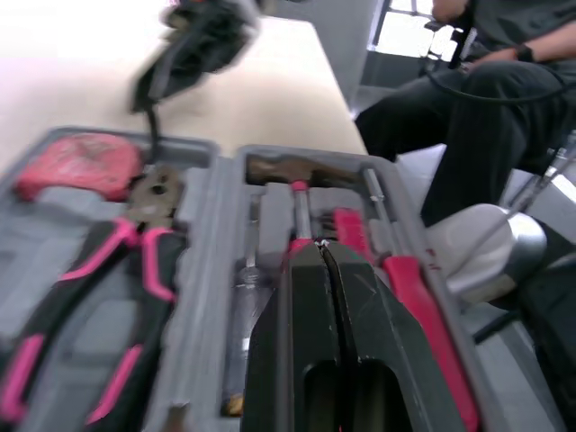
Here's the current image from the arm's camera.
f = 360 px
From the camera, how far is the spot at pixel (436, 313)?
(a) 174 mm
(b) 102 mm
(a)
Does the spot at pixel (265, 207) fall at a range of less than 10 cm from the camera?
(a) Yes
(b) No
(b)
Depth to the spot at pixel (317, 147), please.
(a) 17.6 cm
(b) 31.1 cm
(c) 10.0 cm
(b)
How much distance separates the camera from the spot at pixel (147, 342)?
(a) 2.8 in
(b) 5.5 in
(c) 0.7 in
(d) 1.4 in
(b)
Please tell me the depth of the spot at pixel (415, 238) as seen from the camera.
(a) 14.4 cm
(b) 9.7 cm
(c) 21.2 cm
(c)
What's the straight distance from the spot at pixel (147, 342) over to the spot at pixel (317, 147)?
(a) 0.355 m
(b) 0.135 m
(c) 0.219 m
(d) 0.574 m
(c)
